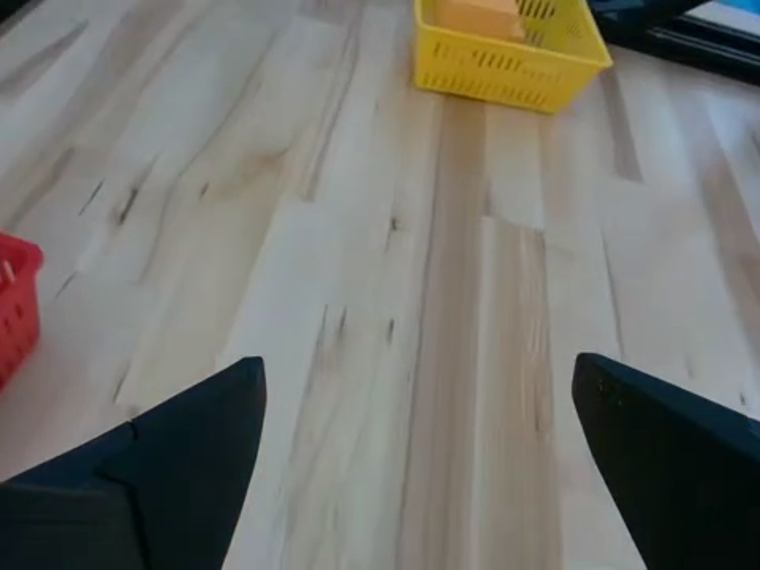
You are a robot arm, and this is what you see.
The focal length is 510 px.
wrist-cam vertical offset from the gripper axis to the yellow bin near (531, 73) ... 3.1 inches up
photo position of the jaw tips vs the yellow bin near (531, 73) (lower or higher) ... lower
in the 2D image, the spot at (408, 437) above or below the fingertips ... below
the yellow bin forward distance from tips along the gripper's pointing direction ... 13.0 inches
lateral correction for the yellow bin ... right
